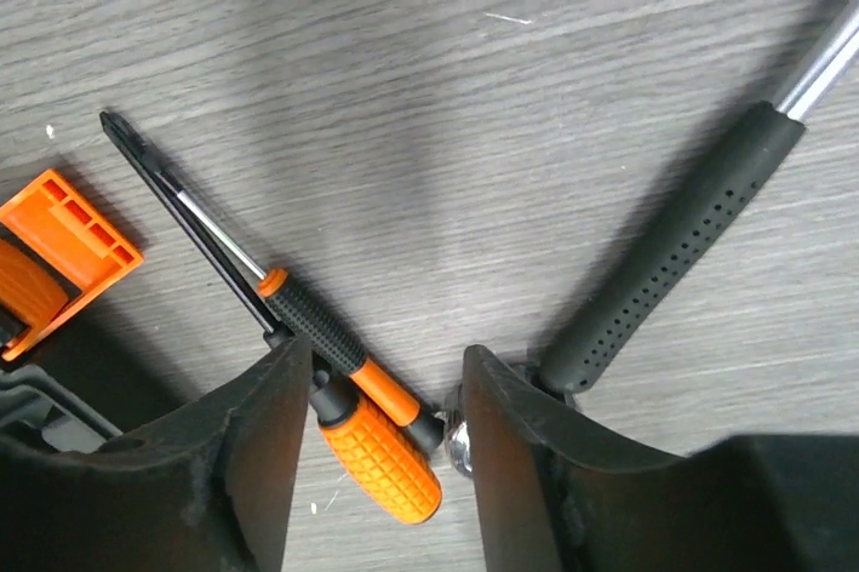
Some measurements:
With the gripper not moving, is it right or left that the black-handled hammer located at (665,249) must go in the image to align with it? left
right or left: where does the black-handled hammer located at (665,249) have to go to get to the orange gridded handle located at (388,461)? left
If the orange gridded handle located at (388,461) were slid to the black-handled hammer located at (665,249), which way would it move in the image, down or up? up
